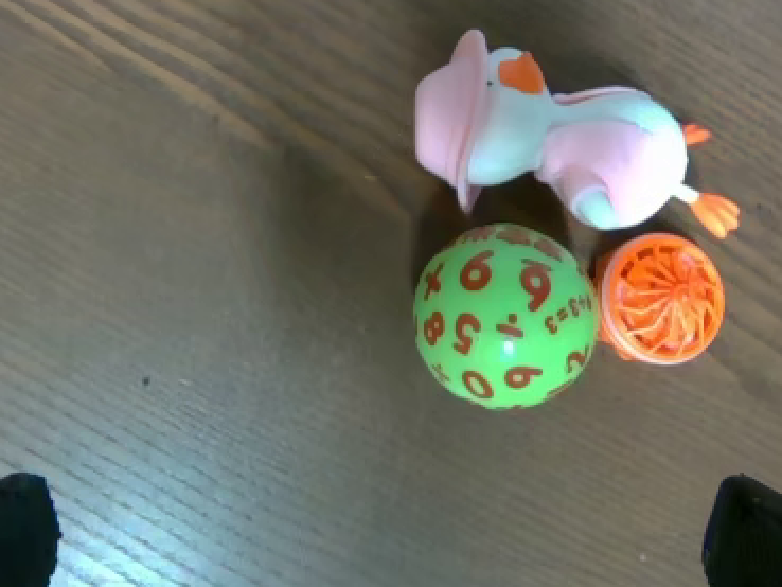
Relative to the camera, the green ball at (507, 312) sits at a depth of 22.0 cm.
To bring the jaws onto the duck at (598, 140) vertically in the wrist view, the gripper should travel 0.4 cm up.
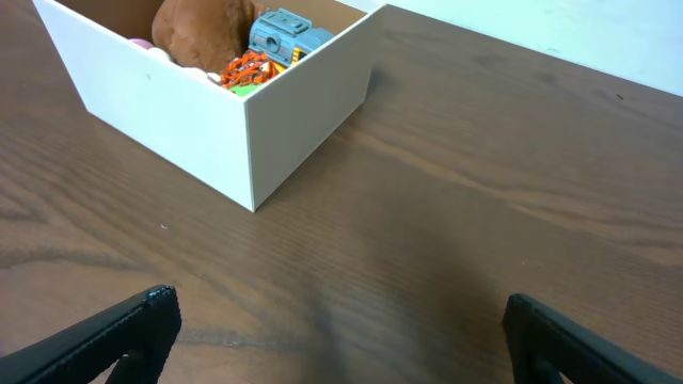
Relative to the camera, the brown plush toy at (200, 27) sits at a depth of 29.0 cm.
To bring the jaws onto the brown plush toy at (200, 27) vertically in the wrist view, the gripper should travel 7.6 cm up.
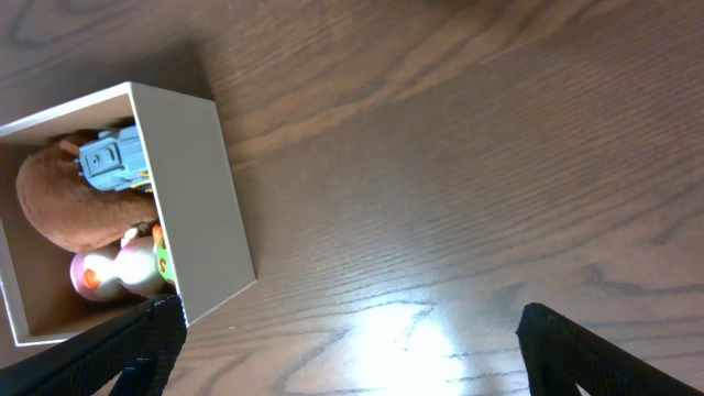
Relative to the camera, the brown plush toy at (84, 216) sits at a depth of 31.8 cm.
